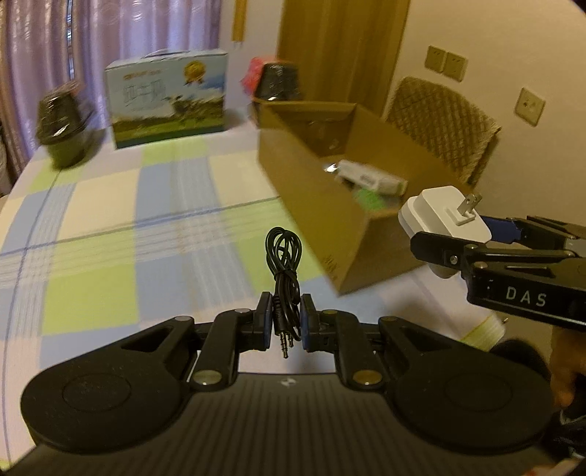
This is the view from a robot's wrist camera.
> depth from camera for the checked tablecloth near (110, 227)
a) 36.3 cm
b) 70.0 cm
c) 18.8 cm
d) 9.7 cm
a) 36.3 cm
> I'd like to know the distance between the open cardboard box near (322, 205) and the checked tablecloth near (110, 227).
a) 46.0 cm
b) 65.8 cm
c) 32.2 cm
c) 32.2 cm
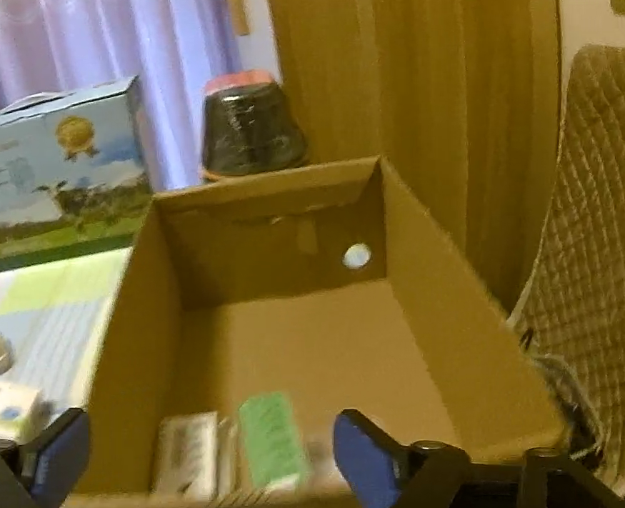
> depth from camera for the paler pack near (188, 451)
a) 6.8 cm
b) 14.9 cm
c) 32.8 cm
c) 32.8 cm
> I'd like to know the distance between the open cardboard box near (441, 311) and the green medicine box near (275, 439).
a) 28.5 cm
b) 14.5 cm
b) 14.5 cm
